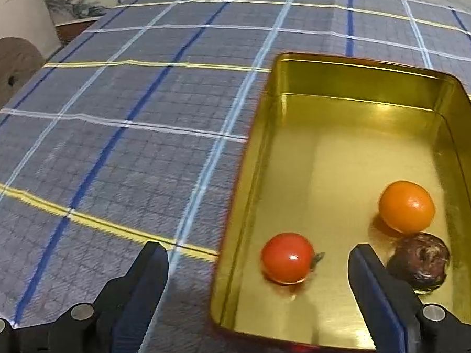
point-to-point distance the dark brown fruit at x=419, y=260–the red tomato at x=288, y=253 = 3 inches
